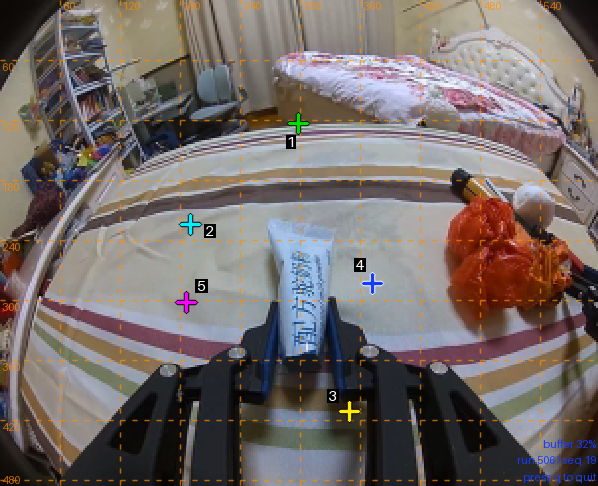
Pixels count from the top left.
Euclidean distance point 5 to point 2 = 8.0 centimeters.
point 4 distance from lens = 13.0 centimeters.
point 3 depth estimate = 8.6 centimeters.
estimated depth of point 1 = 151.4 centimeters.
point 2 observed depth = 18.6 centimeters.
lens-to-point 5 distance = 13.4 centimeters.
